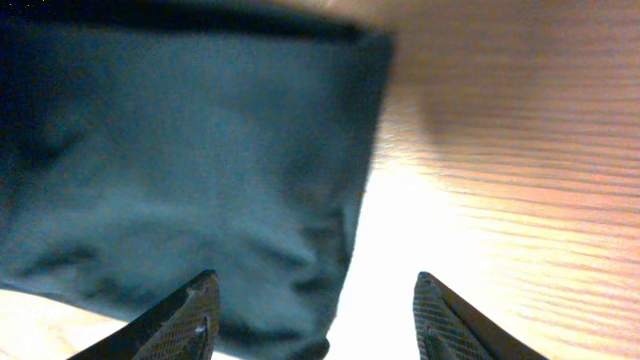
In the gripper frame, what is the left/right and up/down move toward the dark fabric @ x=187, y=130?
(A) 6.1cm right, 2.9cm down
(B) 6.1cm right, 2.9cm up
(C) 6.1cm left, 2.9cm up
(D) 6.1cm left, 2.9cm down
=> C
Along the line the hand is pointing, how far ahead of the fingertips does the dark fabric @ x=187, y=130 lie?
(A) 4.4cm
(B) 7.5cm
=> B
